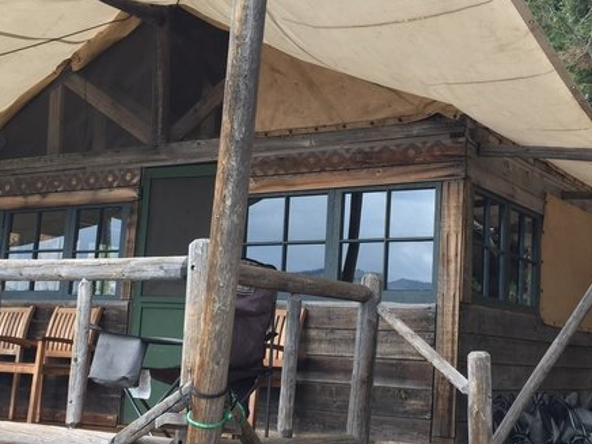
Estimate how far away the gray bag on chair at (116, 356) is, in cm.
383.8
